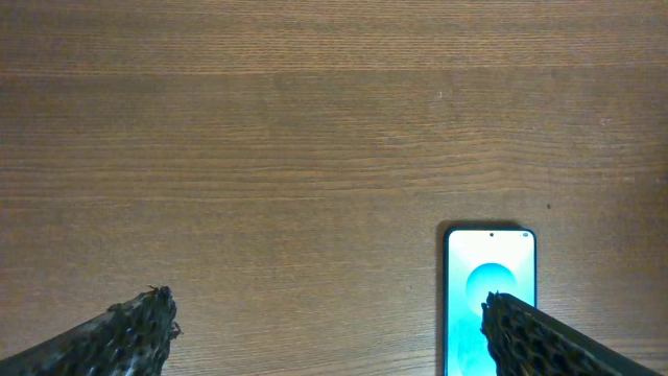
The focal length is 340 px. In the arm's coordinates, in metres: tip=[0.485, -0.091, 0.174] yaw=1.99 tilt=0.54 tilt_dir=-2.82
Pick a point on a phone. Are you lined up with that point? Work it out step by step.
Phone: at (491, 254)
Where the gripper would land: (320, 248)
Error right in the image ~ 0.139 m
Error up in the image ~ -0.004 m
Image right, in the arm's axes = (cos(yaw), sin(yaw)) = (cos(1.99), sin(1.99)) = (-0.407, 0.913)
Image up, in the arm's axes = (-sin(yaw), cos(yaw)) = (-0.913, -0.407)
Move = error right * image right + error up * image up = 0.139 * (-0.407, 0.913) + (-0.004) * (-0.913, -0.407) = (-0.053, 0.129) m
Goal = tip + move = (0.485, -0.091) + (-0.053, 0.129) = (0.432, 0.038) m
Distance to move = sqrt((-0.053)**2 + 0.129**2) = 0.139 m
Lined up (within 0.02 m)? 0.139 >= 0.02, so no
